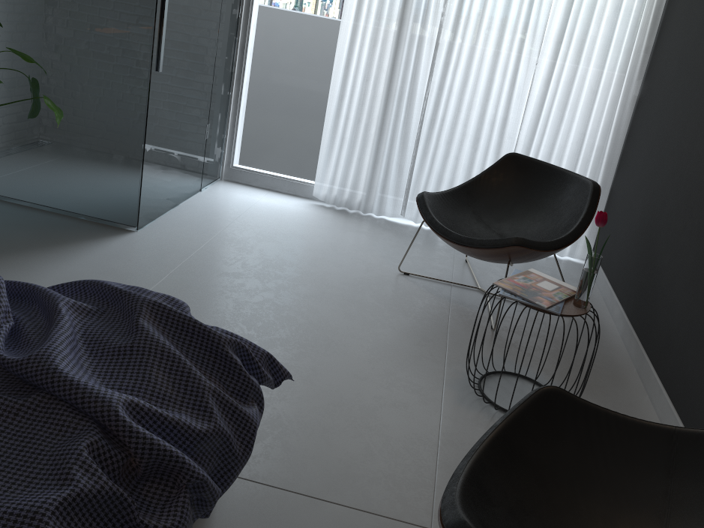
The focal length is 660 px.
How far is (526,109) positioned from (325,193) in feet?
4.62

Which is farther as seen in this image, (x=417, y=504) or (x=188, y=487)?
(x=417, y=504)

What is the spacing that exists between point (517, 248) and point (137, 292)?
188 centimetres

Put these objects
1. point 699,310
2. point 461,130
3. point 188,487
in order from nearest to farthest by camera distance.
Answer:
point 188,487
point 699,310
point 461,130

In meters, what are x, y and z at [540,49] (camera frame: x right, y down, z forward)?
(1.13, -1.27, 3.83)

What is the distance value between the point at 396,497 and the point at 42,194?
253 centimetres

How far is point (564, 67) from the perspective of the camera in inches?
152

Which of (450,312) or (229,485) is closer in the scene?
(229,485)

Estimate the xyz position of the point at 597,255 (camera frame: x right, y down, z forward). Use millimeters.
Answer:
(874, -31, 2344)

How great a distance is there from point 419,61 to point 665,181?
1.63 m

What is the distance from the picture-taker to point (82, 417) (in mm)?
1151

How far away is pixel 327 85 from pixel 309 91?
0.42ft

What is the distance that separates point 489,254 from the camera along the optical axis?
9.98ft

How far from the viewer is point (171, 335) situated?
56.0 inches

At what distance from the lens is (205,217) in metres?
3.81

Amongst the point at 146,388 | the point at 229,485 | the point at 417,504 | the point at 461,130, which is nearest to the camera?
the point at 146,388

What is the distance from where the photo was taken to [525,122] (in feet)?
13.2

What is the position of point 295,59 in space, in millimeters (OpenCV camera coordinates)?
(-373, -1334, 4240)

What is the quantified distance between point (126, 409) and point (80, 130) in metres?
2.53

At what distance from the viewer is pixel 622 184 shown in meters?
3.82

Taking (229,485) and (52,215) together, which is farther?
(52,215)

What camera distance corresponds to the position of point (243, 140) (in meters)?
4.50

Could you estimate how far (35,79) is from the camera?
2905 mm
